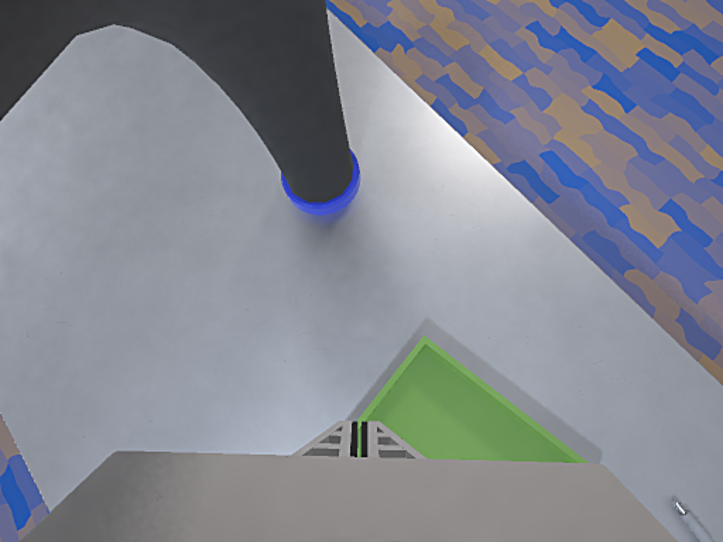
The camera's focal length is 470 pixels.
**How far off is the plug at <692, 522> from the point at <411, 229>? Use a full sentence.**
As the crow flies, the point at <411, 229> to the plug at <692, 522> is 371 mm.

**Estimate how far from the lens the point at <456, 305> is. Use a full sentence.**
Looking through the camera, the point at <456, 305> is about 493 mm away.

**Checking: how far is the point at <664, 284> from my camera right now? Use a full sentence.**
Looking through the camera, the point at <664, 284> is about 1316 mm away.

**Give the 3D distance separating the point at <438, 287> and the point at <695, 164>. Use a full sentence.**
The point at <438, 287> and the point at <695, 164> sit about 1337 mm from each other.

**Which object has the greater depth, the point at <695, 164> or the plug at <692, 522>? Use a full sentence.**
Looking at the point at <695, 164> and the plug at <692, 522>, the one further back is the point at <695, 164>.

